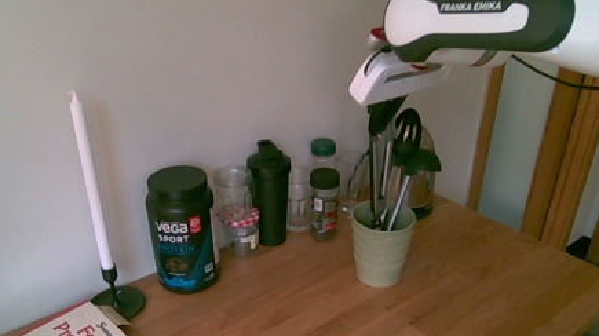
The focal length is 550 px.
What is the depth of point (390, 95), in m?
0.856
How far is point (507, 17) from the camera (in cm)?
53.9
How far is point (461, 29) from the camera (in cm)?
58.7
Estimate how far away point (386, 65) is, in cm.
78.6
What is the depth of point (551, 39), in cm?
51.0
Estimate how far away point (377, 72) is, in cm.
78.9
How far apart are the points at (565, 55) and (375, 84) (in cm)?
31.6
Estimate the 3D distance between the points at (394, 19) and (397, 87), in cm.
19.5
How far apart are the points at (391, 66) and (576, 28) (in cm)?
31.6
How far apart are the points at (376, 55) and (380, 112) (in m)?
0.144
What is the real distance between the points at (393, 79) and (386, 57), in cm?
4.6
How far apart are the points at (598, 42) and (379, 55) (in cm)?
33.1
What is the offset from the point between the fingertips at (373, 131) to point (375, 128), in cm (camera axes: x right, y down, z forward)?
-0.1, -0.2, -1.9
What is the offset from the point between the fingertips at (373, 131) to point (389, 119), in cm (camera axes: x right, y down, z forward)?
2.1, -1.7, -2.8
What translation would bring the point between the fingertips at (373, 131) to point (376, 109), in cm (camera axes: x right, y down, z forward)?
-0.3, -3.0, -4.4
